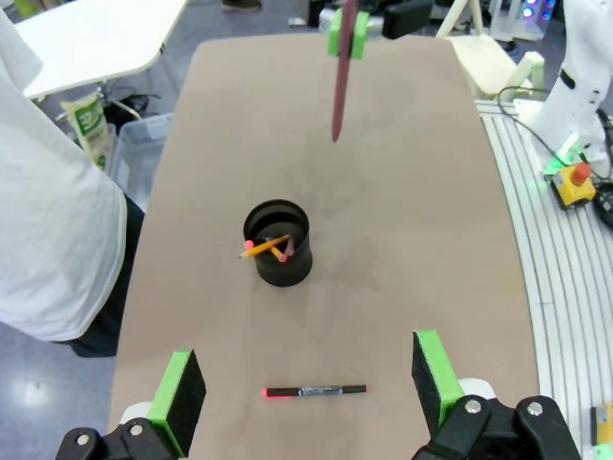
> Find out if pixel (451, 199) is farther than 100 cm from the camera
Write 1 for yes and 0 for no.
0
> What distance is pixel (553, 340) from the camera at?
60.1 cm
> Estimate the distance from the camera to pixel (13, 150).
44.7 cm
> How far off is pixel (10, 351) from whoever took this picture?
144.4 cm
> what's the real distance pixel (13, 150) to pixel (451, 199)
68.1 cm
